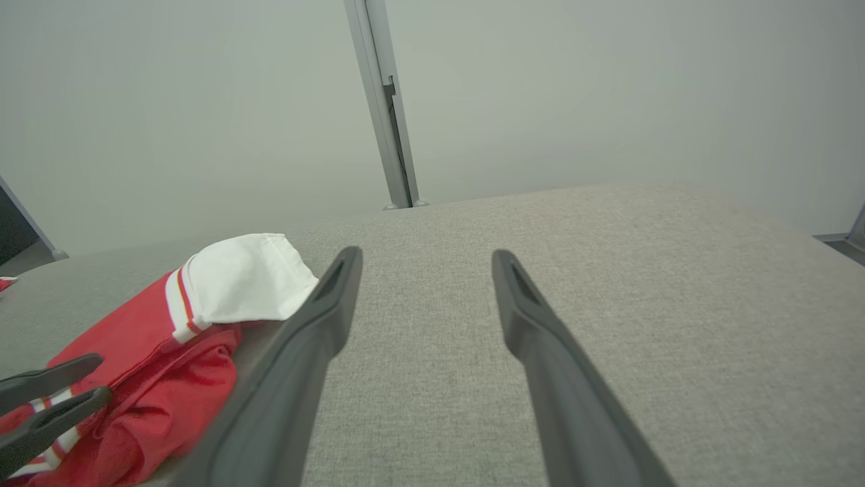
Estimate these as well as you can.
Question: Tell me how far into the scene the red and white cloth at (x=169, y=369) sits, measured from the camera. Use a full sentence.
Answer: Along the camera's viewing axis, the red and white cloth at (x=169, y=369) is 17.6 cm out.

